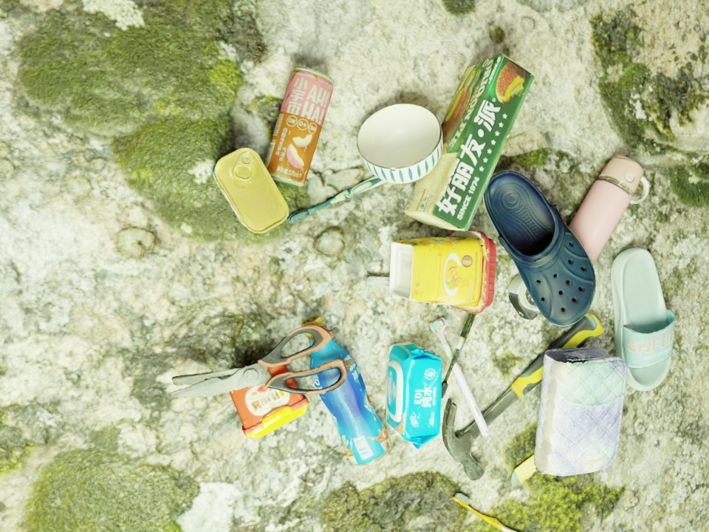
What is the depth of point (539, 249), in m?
0.942
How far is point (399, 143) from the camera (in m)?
0.895
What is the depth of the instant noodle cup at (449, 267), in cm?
94.8
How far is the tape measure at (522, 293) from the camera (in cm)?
106.1
